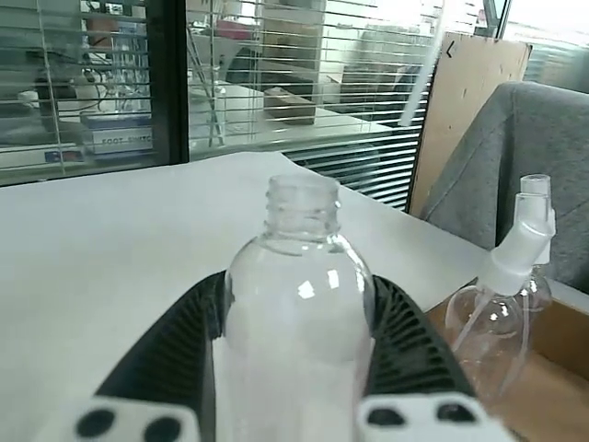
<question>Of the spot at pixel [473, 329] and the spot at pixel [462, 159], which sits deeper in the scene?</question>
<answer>The spot at pixel [462, 159].</answer>
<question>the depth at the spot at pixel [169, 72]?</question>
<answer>71.5 cm.</answer>
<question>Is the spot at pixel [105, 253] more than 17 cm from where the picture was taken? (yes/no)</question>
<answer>Yes.</answer>
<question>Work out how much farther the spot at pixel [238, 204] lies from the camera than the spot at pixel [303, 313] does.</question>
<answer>43.9 cm.</answer>
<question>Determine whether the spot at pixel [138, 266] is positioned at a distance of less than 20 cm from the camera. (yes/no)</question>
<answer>No.</answer>
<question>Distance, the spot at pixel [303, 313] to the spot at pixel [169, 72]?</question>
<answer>70.3 cm.</answer>
